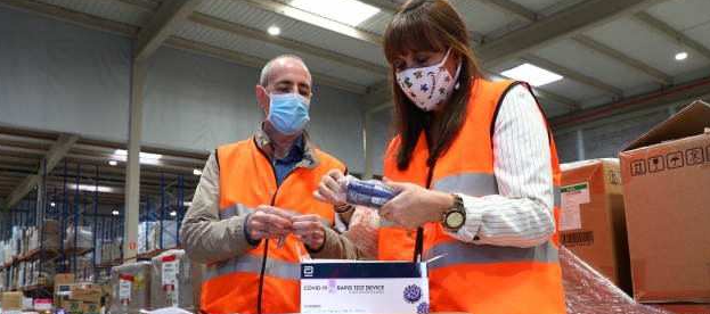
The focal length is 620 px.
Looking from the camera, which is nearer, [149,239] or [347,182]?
[347,182]

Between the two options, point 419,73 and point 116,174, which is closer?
point 419,73

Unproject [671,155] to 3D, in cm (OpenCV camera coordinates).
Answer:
(102, -1, 200)

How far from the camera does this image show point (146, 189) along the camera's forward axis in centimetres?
1828

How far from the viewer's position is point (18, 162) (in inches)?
562

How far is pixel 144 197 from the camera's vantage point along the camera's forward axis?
19.8 m

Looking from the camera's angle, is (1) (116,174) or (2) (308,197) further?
(1) (116,174)

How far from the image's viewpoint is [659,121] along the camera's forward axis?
1251 centimetres

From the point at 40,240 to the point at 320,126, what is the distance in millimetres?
5882

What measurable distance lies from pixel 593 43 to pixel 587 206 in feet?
29.7

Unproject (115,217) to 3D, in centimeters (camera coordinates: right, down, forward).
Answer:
(-910, 232, 2359)

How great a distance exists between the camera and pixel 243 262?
2.33 meters

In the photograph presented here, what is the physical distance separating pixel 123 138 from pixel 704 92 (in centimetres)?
1047

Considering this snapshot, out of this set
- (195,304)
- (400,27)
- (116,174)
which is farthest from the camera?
(116,174)

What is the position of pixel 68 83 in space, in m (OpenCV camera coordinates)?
(-4.15, -1.07, 8.97)

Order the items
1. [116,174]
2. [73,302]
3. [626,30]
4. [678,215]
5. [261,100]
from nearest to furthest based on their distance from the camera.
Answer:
[678,215] → [261,100] → [73,302] → [626,30] → [116,174]

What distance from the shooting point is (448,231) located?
1.29 m

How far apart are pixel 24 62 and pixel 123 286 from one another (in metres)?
4.59

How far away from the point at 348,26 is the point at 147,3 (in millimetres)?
2978

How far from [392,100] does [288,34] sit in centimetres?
843

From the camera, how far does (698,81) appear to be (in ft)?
39.2

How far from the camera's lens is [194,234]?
90.6 inches

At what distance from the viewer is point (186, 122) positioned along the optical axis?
10.2m
